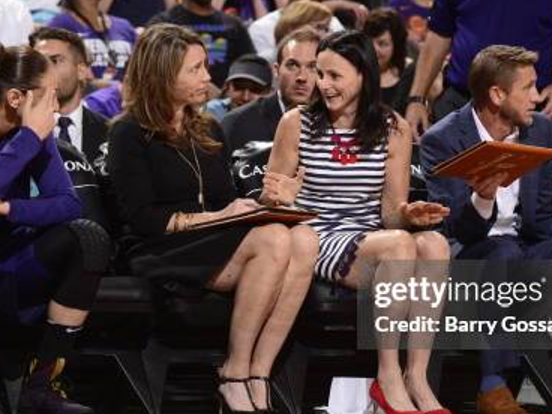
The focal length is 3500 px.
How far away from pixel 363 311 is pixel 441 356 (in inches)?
26.4

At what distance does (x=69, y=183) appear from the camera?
12695 millimetres

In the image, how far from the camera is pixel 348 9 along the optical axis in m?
21.0

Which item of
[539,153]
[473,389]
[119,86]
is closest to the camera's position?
[539,153]

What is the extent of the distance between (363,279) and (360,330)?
21 cm

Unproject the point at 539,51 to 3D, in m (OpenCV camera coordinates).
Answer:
(1.19, -0.70, 15.89)

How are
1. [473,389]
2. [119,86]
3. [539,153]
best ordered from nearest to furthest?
[539,153], [473,389], [119,86]

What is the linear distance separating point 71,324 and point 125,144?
4.07 ft

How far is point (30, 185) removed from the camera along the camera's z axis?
12.9m

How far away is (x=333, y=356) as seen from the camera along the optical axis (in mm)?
13938

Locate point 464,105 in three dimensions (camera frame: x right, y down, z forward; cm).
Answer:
(82, -44, 1521)

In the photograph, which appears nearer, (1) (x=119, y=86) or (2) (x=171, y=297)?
(2) (x=171, y=297)

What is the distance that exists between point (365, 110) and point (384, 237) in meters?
0.85

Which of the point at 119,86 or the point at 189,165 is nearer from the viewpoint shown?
the point at 189,165

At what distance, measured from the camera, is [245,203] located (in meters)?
13.1

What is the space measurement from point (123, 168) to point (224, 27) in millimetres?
6485

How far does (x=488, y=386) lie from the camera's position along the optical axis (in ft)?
43.4

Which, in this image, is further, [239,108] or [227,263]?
[239,108]

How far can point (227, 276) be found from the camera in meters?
13.1

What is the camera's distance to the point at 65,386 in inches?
521

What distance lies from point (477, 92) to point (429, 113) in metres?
2.48

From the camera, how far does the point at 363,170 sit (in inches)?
542

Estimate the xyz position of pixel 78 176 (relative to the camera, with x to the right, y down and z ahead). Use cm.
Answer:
(-78, -12, 1377)
